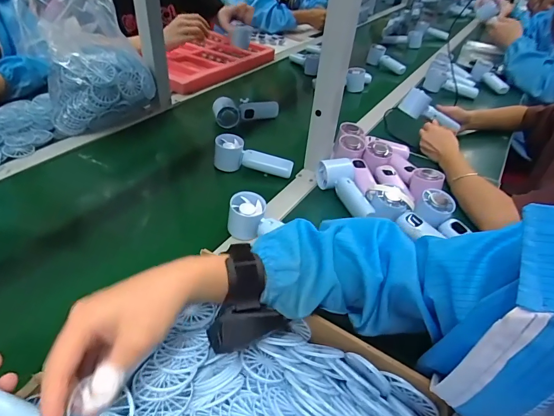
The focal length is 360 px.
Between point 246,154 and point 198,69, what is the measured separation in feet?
1.617

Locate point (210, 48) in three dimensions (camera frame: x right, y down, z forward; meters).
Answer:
(-0.224, -0.538, 1.204)

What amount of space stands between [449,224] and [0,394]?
57.0cm

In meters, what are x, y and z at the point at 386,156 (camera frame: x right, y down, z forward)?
(0.211, -0.100, 0.685)

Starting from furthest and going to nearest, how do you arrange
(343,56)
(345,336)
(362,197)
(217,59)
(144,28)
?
(217,59)
(343,56)
(144,28)
(362,197)
(345,336)

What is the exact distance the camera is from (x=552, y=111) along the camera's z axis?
819 millimetres

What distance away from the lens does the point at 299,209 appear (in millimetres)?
652

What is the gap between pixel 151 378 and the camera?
0.322 meters

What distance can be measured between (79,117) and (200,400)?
65.0 centimetres

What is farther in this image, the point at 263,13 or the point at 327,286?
the point at 263,13

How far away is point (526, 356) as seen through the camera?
7.49 inches

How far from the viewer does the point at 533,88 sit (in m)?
1.139

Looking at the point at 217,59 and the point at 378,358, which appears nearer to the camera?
the point at 378,358

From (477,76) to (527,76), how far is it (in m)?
0.143

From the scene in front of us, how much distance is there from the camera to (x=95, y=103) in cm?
72.7

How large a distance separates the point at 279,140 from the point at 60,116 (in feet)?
2.455

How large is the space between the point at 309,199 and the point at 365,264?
0.306m

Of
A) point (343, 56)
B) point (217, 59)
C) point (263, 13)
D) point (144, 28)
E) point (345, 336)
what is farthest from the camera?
point (263, 13)

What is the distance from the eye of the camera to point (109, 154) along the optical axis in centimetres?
82.6

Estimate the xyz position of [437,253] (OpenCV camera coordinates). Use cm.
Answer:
(14.6, 4.1, 32.6)

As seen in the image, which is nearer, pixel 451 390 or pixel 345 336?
pixel 451 390

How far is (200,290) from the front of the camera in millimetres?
311

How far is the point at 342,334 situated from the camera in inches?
13.99
